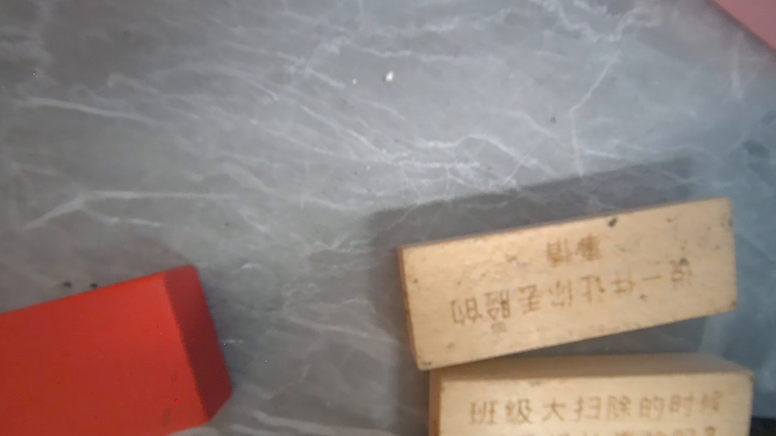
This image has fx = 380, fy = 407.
**How wide must the gripper open to fit around the tan block located at [566, 281]? Measure in centimeters. Number only.**
2.4

**How long does the tan block located at [566, 281] measure from end to end? Measure in centimeters. Number only.**
7.5

**i need the depth for the tan block located at [566, 281]
Measure in centimeters. Number only.**
8.3

